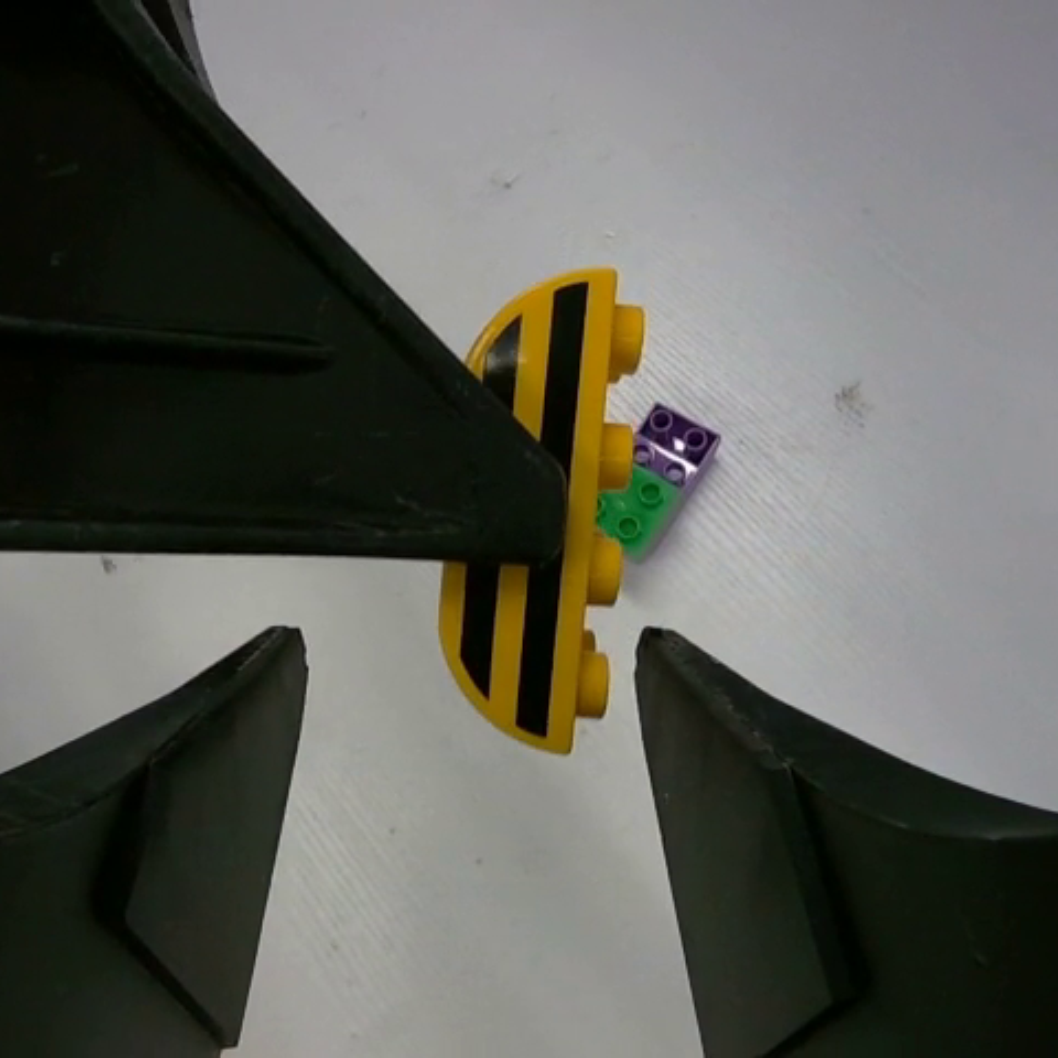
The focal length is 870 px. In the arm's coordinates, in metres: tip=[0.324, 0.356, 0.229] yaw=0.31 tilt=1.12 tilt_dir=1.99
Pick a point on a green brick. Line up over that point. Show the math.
Green brick: at (644, 514)
Spot straight below the gripper: (601, 707)
Gap right in the picture ≈ 0.024 m
Gap up in the picture ≈ 0.070 m
Picture right, in the arm's axes = (cos(yaw), sin(yaw)) = (cos(0.31), sin(0.31)) = (0.952, 0.305)
Picture up, in the arm's axes = (-sin(yaw), cos(yaw)) = (-0.305, 0.952)
Move = gap right · picture right + gap up · picture up = 0.024 · (0.952, 0.305) + 0.070 · (-0.305, 0.952) = (0.001, 0.074) m
Goal = tip + move = (0.324, 0.356) + (0.001, 0.074) = (0.325, 0.430) m
Length of the move = √(0.001² + 0.074²) = 0.074 m
Already lined up (within 0.02 m)? 0.074 ≥ 0.02, so no
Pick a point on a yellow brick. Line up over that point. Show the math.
Yellow brick: at (576, 532)
Spot straight below the gripper: (601, 707)
Gap right in the picture ≈ 0.024 m, after correcting for the viewing angle (in raw pixels, the point is left of the landing spot)
Gap up in the picture ≈ 0.009 m
Picture right, in the arm's axes = (cos(yaw), sin(yaw)) = (cos(0.31), sin(0.31)) = (0.952, 0.305)
Picture up, in the arm's axes = (-sin(yaw), cos(yaw)) = (-0.305, 0.952)
Move = gap right · picture right + gap up · picture up = 0.024 · (0.952, 0.305) + 0.009 · (-0.305, 0.952) = (0.020, 0.016) m
Goal = tip + move = (0.324, 0.356) + (0.020, 0.016) = (0.344, 0.372) m
Length of the move = √(0.020² + 0.016²) = 0.026 m
Already lined up (within 0.02 m)? 0.026 ≥ 0.02, so no
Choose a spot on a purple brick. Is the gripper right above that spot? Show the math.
Purple brick: at (677, 441)
Spot straight below the gripper: (601, 707)
Gap right in the picture ≈ 0.037 m
Gap up in the picture ≈ 0.106 m
Picture right, in the arm's axes = (cos(yaw), sin(yaw)) = (cos(0.31), sin(0.31)) = (0.952, 0.305)
Picture up, in the arm's axes = (-sin(yaw), cos(yaw)) = (-0.305, 0.952)
Move = gap right · picture right + gap up · picture up = 0.037 · (0.952, 0.305) + 0.106 · (-0.305, 0.952) = (0.003, 0.112) m
Goal = tip + move = (0.324, 0.356) + (0.003, 0.112) = (0.327, 0.468) m
Length of the move = √(0.003² + 0.112²) = 0.112 m
Lined up (within 0.02 m)? 0.112 ≥ 0.02, so no
